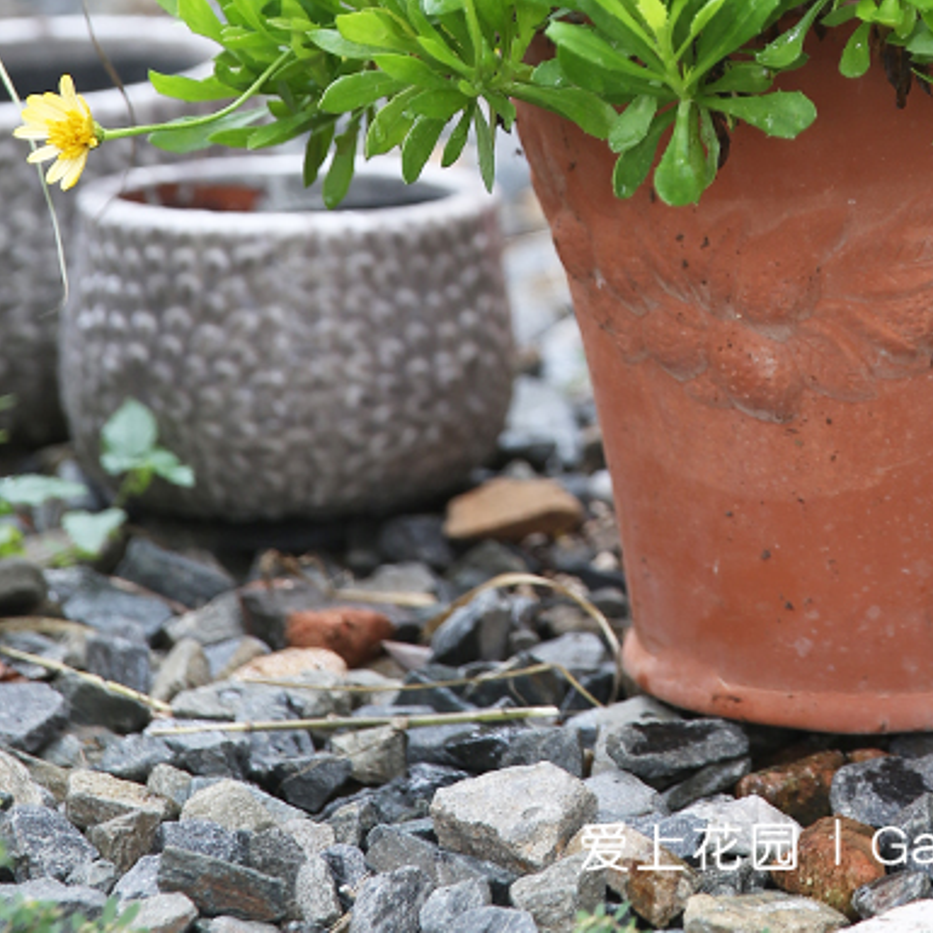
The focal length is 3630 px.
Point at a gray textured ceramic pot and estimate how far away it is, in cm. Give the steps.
Pixel: (289, 333)
Edges: (71, 299), (512, 367)
Span in pixels = √((512 - 71)² + (367 - 299)²) = 446 px
Physical span ≈ 16.7 cm
Depth = focal length × physical span / span in pixels = 3630 × 16.7 / 446 = 135.9 cm
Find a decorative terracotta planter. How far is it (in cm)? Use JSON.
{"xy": [890, 398], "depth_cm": 114.1}
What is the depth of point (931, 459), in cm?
114.8
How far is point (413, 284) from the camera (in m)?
1.370
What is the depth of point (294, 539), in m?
1.385
